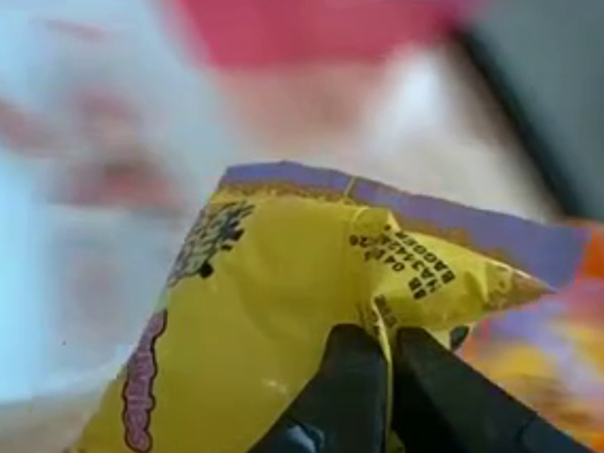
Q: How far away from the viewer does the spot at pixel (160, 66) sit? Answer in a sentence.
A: It's 300 millimetres away.
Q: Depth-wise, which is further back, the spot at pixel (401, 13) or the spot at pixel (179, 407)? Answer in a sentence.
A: That's the spot at pixel (401, 13).
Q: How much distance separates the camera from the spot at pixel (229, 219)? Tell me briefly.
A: Somewhere near 120 millimetres.
